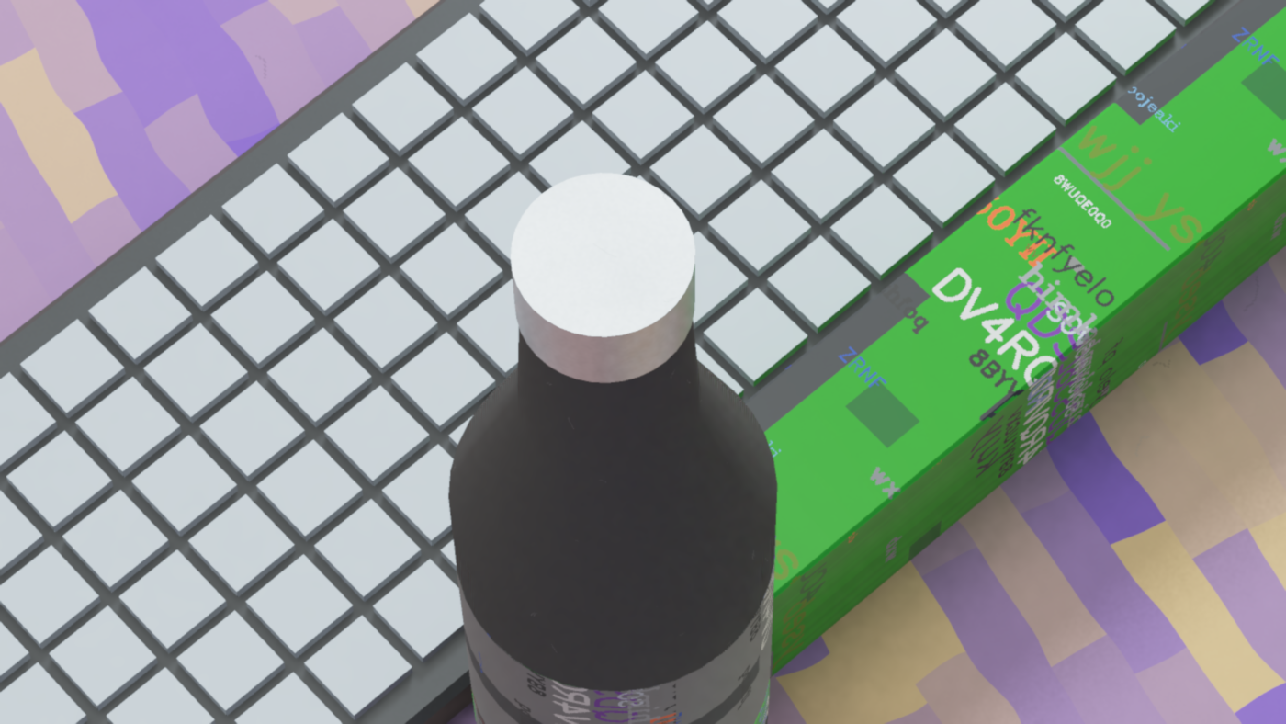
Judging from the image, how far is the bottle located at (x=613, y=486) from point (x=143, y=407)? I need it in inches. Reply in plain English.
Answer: They're about 8.3 inches apart.
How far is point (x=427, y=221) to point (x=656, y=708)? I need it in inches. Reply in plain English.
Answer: About 7.1 inches apart.
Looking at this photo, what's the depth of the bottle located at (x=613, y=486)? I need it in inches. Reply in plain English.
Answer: Looks like 28.8 inches.
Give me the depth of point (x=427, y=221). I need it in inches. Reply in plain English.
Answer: The depth is 36.8 inches.
